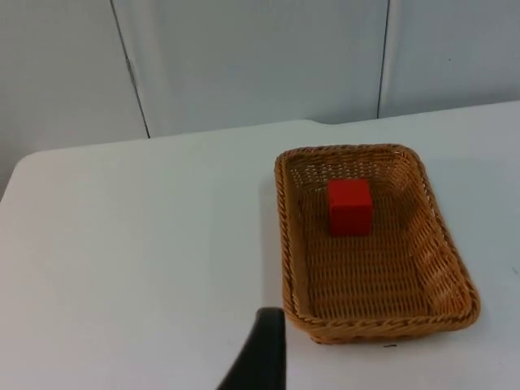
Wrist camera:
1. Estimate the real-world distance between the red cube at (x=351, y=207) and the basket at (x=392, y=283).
Approximately 100 mm.
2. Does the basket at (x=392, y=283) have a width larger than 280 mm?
Nope.
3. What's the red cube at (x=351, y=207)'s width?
Approximately 51 mm.
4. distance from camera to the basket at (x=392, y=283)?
Approximately 570 mm.
